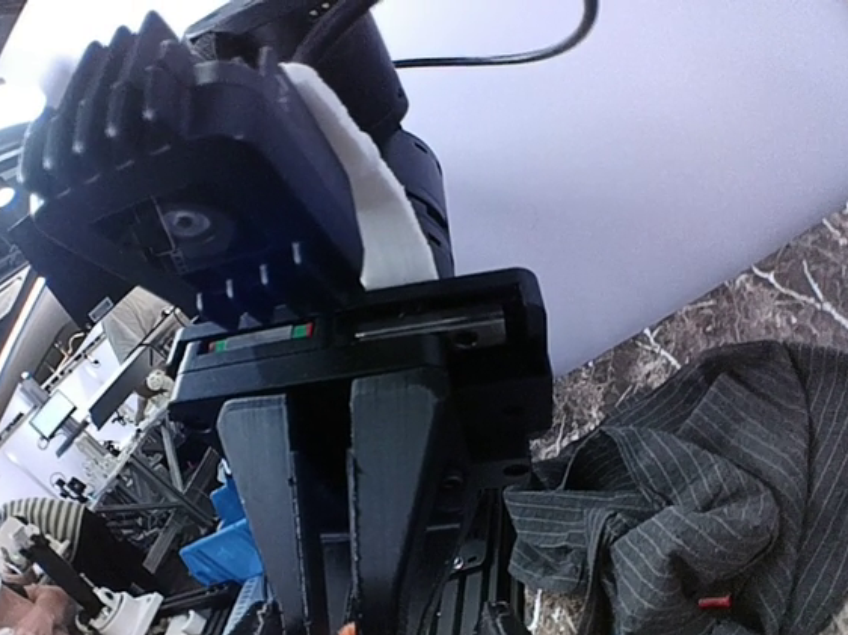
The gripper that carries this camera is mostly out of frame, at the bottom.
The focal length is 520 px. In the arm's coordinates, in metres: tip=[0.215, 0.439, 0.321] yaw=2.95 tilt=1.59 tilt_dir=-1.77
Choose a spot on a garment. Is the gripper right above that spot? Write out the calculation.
Garment: at (728, 483)
Where the gripper would land: (386, 628)
Offset right in the image ≈ 0.121 m
Offset up in the image ≈ 0.171 m
Image right, in the arm's axes = (cos(yaw), sin(yaw)) = (cos(2.95), sin(2.95)) = (-0.982, 0.190)
Image up, in the arm's axes = (-sin(yaw), cos(yaw)) = (-0.190, -0.982)
Move = offset right × image right + offset up × image up = 0.121 × (-0.982, 0.190) + 0.171 × (-0.190, -0.982) = (-0.151, -0.145) m
Target = tip + move = (0.215, 0.439) + (-0.151, -0.145) = (0.064, 0.294) m
Length of the move = √((-0.151)² + (-0.145)²) = 0.209 m
Lined up (within 0.02 m)? 0.209 ≥ 0.02, so no
